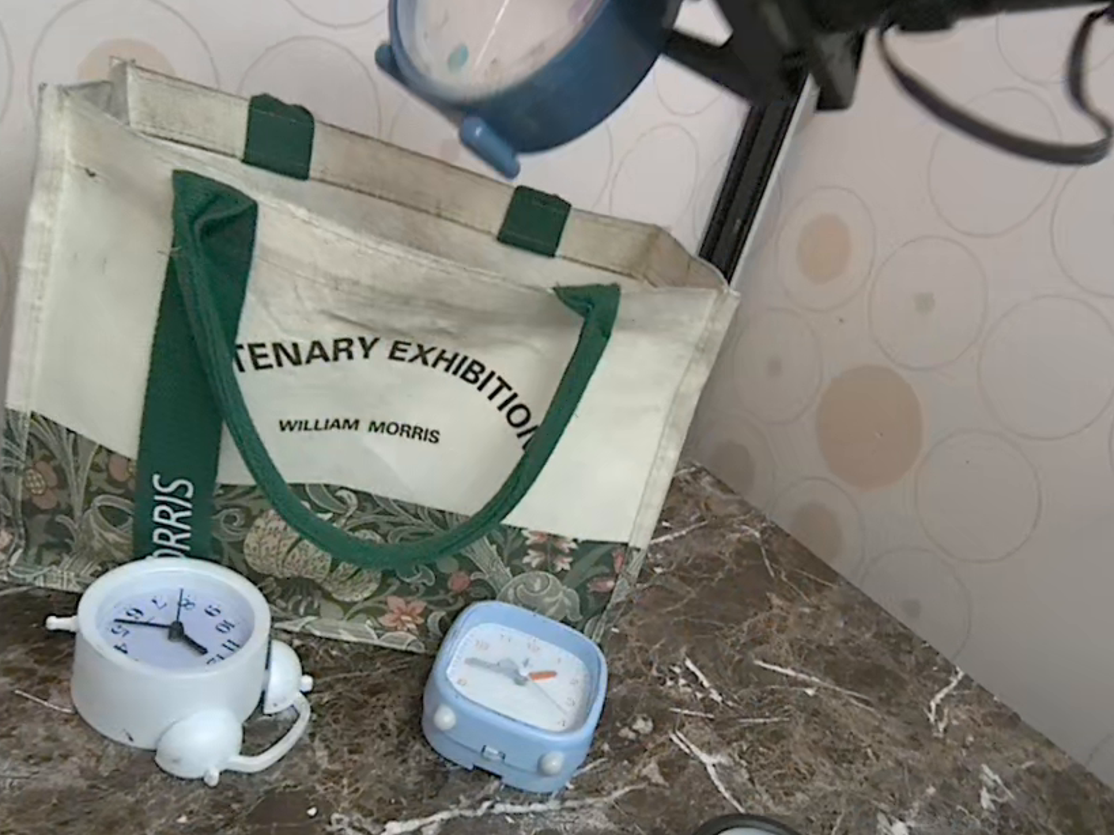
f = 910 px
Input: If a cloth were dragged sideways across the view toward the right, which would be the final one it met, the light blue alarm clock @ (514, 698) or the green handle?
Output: the light blue alarm clock
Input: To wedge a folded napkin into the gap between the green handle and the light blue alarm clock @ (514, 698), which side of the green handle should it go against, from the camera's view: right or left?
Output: right
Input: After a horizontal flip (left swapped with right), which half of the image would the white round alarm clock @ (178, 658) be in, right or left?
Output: right
